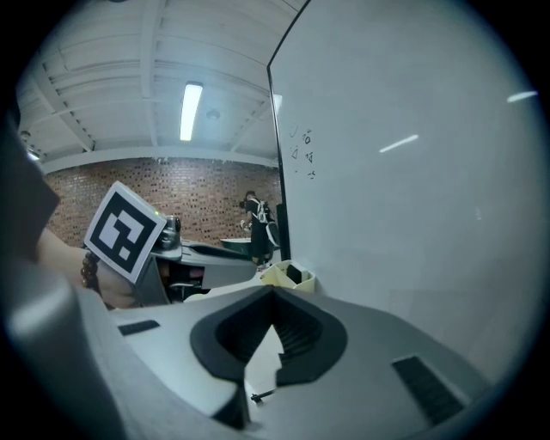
The range from the camera to the spot at pixel column 174, row 151 is 2056mm.
The range from the camera to the spot at pixel column 292, row 158 is 307mm.
The range from the camera to the spot at pixel column 322, row 156 is 216mm.
